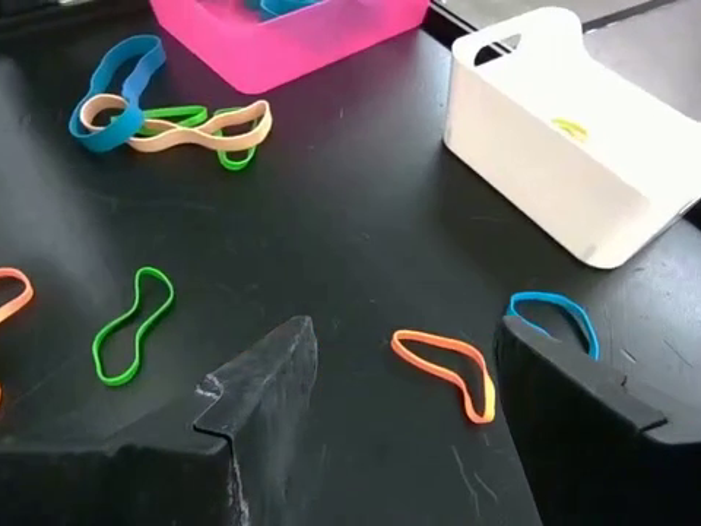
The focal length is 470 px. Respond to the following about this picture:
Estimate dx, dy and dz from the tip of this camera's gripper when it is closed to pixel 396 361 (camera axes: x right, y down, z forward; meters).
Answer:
(0.013, 0.041, 0.174)

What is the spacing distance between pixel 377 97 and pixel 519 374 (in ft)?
1.264

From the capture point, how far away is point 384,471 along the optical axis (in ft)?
0.808

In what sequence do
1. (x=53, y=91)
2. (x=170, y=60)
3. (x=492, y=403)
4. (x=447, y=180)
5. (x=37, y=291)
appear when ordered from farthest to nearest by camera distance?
(x=170, y=60) → (x=53, y=91) → (x=447, y=180) → (x=37, y=291) → (x=492, y=403)

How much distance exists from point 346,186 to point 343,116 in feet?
0.280

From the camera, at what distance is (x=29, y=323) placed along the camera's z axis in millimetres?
286

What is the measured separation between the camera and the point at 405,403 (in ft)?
0.879

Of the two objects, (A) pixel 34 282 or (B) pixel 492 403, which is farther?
(A) pixel 34 282

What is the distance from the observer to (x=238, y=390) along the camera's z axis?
0.230ft

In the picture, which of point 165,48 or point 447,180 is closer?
point 447,180

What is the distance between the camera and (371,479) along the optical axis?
24.4 centimetres

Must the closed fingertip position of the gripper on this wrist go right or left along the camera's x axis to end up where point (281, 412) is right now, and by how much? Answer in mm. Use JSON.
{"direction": "left", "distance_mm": 26}

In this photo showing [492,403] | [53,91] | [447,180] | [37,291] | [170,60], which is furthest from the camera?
[170,60]

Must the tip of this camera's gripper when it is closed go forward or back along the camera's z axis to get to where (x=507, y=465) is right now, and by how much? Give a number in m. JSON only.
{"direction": "forward", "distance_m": 0.142}

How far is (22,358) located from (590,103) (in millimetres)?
448

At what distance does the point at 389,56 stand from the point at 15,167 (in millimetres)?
340

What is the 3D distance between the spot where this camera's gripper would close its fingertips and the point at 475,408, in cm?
17.9

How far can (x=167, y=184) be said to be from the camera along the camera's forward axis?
1.174 ft

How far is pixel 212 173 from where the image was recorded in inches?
14.43

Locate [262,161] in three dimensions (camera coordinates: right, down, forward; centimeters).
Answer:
(-6.9, -8.0, 37.7)

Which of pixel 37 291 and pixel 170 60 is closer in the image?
pixel 37 291

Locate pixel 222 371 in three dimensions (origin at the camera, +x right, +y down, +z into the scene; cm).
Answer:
(-2.0, 1.7, 7.7)

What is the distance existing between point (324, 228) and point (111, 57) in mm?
265

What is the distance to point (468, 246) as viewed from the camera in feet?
1.106

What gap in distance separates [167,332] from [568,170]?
26.9cm

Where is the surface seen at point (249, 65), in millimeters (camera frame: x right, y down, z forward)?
(-84, -164, 395)

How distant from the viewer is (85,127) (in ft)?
1.217
